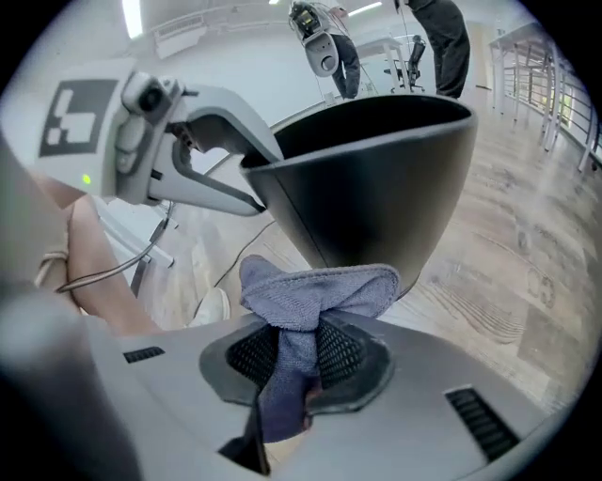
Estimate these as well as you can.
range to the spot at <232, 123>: 90 mm
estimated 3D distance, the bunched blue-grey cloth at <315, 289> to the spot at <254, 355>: 55 mm
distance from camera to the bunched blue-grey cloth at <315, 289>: 90 mm
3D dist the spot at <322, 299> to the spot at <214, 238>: 666 mm
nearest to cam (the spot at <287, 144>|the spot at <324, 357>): The spot at <324, 357>
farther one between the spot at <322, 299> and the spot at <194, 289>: The spot at <194, 289>
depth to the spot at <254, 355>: 65 mm
